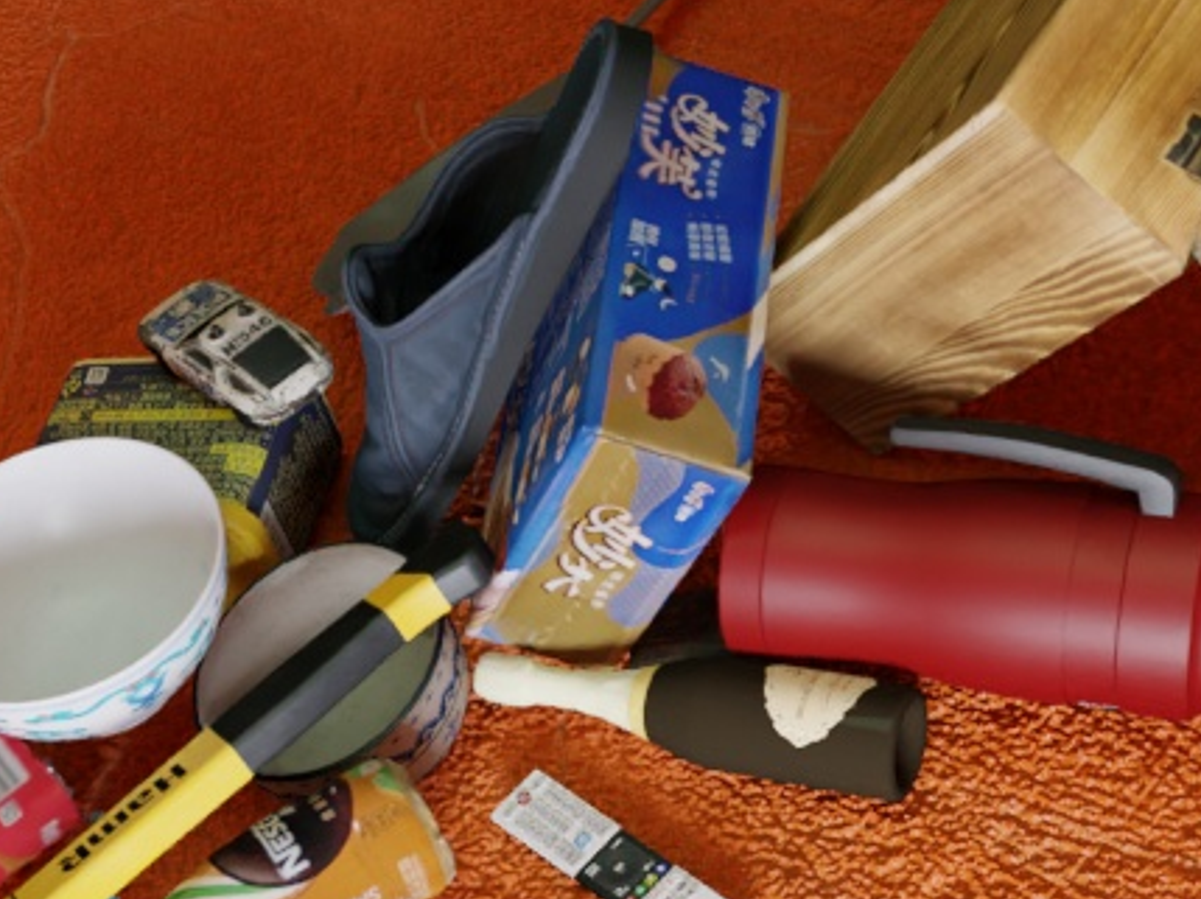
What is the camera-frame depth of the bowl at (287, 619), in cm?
106.9
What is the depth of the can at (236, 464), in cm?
117.2
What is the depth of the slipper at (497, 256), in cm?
106.8
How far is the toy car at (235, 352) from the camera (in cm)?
113.4
